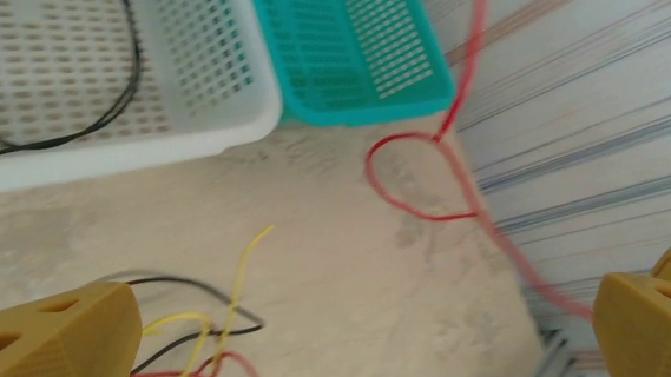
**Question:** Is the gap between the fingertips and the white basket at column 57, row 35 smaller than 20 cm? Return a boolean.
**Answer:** false

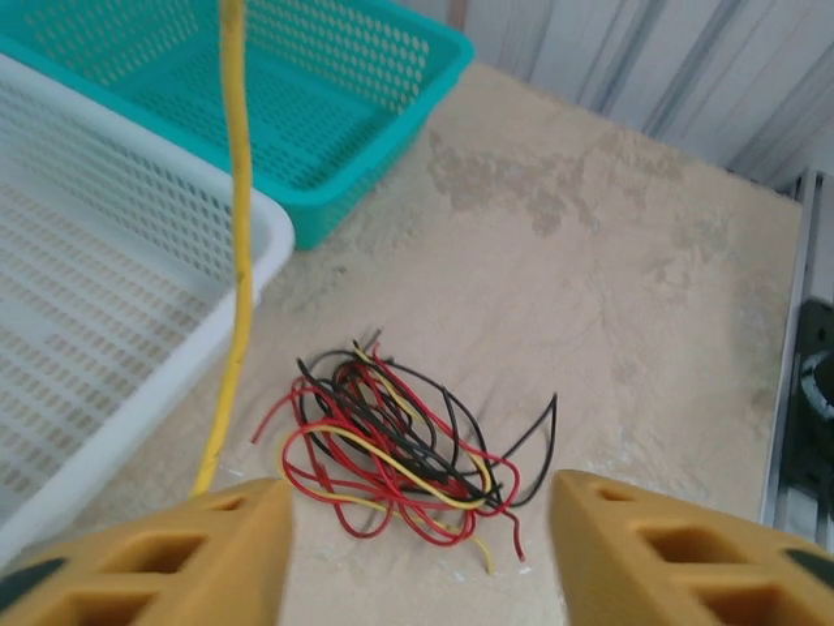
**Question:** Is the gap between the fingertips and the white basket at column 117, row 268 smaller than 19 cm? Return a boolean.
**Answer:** false

